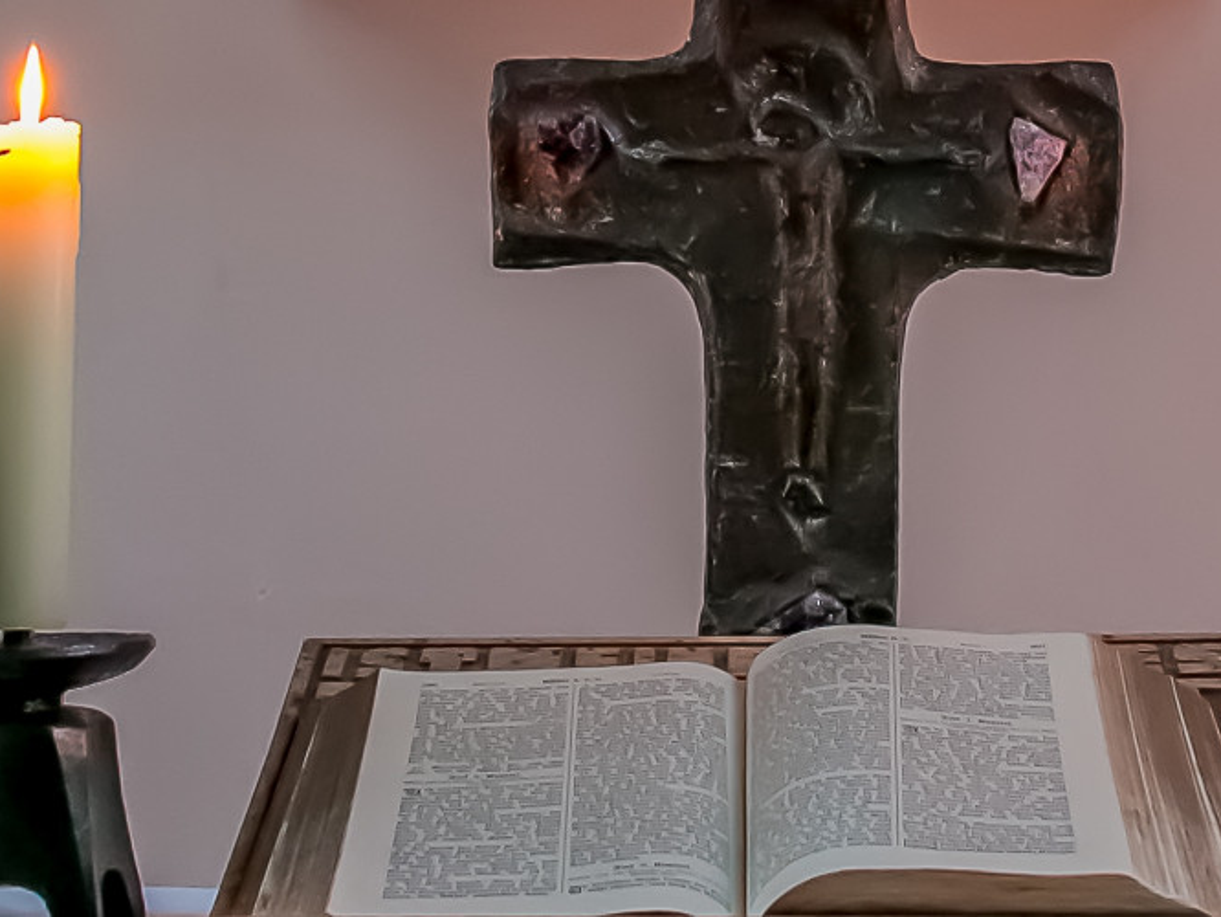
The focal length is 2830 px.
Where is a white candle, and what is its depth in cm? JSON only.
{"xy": [28, 365], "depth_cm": 163.8}
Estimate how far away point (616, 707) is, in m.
1.624
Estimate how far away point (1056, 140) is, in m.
1.965
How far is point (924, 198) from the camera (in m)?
1.981
